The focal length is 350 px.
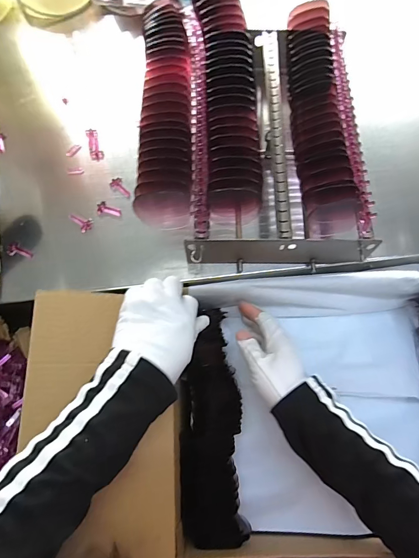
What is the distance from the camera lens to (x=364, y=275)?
42.1 cm

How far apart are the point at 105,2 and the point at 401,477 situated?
2.447 ft

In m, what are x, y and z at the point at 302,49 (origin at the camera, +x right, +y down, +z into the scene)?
(0.111, -0.272, 0.413)

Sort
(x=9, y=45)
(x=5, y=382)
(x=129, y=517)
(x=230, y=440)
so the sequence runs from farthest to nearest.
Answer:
(x=9, y=45) → (x=5, y=382) → (x=230, y=440) → (x=129, y=517)

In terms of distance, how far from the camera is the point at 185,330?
35.1 cm

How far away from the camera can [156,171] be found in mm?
349

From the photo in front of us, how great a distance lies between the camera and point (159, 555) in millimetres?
329

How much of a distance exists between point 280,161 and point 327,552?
0.429 metres

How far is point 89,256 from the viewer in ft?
2.663

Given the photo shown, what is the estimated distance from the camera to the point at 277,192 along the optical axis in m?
0.380

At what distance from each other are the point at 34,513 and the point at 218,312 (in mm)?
269

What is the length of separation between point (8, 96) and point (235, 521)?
753mm

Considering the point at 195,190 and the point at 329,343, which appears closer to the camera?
the point at 195,190

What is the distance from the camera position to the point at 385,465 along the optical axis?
31.1 cm

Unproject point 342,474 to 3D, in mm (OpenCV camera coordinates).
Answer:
(131, 192, 330)

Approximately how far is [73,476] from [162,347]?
124 millimetres

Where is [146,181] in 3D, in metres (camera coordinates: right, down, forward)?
(-0.062, -0.096, 0.348)

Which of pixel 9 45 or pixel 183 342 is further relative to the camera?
pixel 9 45

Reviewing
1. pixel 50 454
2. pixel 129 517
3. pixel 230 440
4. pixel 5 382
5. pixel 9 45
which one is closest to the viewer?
pixel 50 454

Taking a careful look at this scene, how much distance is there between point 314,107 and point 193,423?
38.5 cm

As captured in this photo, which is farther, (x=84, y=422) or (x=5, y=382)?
(x=5, y=382)

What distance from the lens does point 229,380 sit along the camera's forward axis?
1.385ft

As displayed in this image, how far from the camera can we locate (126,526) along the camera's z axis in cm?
33.2
